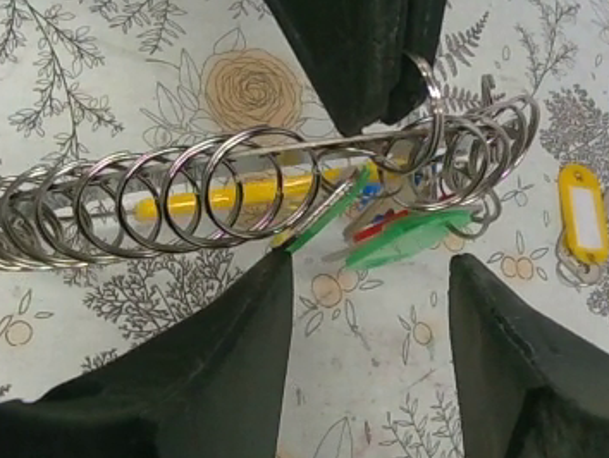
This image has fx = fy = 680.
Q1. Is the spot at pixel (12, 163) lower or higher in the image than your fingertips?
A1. The spot at pixel (12, 163) is higher in the image.

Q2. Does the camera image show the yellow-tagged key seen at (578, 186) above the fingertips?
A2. Yes.

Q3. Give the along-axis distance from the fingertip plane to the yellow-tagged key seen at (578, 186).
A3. I'd say 4.7 inches.

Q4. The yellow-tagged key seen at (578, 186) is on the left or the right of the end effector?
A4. The answer is right.

